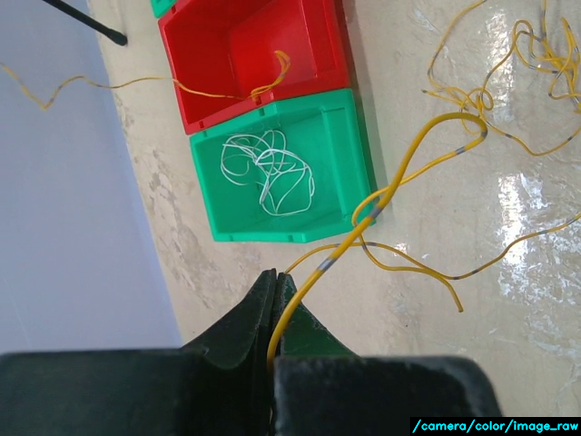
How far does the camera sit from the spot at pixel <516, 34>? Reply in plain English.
Somewhere near 23.2 centimeters.
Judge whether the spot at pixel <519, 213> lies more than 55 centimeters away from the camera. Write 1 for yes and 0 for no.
0
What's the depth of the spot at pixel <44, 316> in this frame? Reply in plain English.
The camera is 60.9 centimeters from the spot at pixel <44, 316>.
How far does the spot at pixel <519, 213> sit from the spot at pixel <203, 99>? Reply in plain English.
Roughly 32.1 centimeters in a straight line.
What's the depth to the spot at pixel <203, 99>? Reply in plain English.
That's 38.5 centimeters.
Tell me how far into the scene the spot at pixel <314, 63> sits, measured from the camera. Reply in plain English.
I'd say 28.8 centimeters.
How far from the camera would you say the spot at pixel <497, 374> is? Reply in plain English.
About 30.5 centimeters.
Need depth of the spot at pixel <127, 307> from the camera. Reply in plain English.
70.5 centimeters or so.
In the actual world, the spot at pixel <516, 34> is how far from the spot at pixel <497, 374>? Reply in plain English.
approx 27.0 centimeters
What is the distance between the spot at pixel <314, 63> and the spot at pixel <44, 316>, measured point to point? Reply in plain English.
Estimated: 63.0 centimeters.
